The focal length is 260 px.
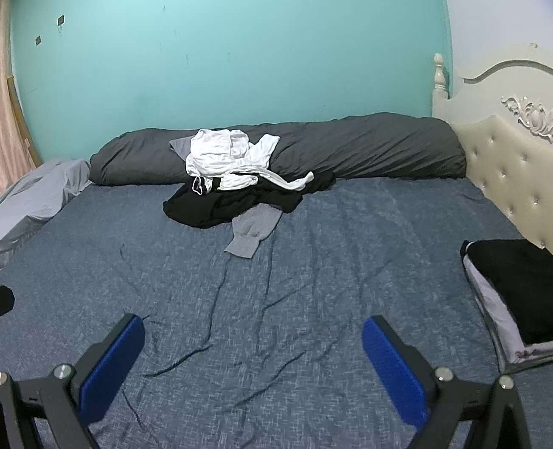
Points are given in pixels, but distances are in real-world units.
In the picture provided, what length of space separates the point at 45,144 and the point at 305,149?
5.584ft

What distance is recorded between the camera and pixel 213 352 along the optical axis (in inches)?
16.50

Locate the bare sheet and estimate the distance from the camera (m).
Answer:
(255, 312), 0.490 m

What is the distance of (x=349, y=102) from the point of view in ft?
3.67

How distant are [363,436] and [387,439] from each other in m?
0.04

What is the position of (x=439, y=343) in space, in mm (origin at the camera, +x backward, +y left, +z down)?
(-376, -307, 211)

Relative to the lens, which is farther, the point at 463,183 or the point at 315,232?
the point at 463,183

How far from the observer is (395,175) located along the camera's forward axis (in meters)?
0.94

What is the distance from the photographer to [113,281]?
0.57 metres

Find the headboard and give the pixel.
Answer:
[522,172]

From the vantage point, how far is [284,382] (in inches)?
14.41

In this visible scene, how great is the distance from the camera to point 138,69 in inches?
40.20

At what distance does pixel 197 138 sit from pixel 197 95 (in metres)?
0.33

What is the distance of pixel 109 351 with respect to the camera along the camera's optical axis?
69mm

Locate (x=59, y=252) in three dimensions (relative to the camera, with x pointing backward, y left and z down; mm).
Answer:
(-679, 758, 85)

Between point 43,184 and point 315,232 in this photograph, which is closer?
point 315,232

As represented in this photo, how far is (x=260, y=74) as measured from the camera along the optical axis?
3.504ft

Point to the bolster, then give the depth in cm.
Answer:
(361, 149), 93.8 cm

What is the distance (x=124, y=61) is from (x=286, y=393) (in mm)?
1511

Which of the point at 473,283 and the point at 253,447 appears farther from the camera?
the point at 473,283
